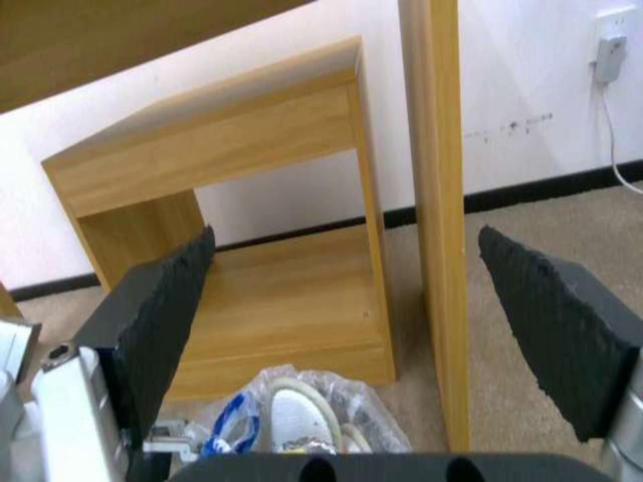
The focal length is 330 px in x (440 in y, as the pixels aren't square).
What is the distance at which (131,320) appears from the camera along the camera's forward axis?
75 millimetres

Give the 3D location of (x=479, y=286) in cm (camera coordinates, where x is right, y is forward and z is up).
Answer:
(40.2, 81.9, -8.7)

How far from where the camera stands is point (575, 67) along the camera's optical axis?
860mm

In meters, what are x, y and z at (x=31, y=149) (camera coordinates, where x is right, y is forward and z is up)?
(-0.975, 1.077, 0.233)

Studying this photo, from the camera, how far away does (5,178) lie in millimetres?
1128

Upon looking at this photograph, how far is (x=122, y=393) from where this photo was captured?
0.071 meters

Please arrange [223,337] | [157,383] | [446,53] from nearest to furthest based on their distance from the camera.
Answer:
1. [157,383]
2. [446,53]
3. [223,337]

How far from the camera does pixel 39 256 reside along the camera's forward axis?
1.250 m

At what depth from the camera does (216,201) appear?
1.113 m

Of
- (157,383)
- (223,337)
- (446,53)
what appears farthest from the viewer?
(223,337)

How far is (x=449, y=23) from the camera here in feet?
0.926

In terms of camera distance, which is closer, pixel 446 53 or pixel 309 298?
pixel 446 53

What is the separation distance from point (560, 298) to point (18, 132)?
1469 millimetres

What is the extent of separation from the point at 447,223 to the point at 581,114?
851 mm

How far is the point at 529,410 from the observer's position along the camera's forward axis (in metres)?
0.569

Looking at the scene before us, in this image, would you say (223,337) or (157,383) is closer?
(157,383)

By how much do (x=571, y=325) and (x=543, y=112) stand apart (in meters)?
1.050

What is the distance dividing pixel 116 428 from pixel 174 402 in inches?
33.12

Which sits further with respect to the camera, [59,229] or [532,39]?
[59,229]

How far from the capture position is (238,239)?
1163mm

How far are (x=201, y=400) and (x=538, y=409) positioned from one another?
71.5 centimetres

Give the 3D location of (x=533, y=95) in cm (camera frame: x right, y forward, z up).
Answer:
(59.7, 89.9, 30.9)

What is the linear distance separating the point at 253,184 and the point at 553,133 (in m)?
0.919
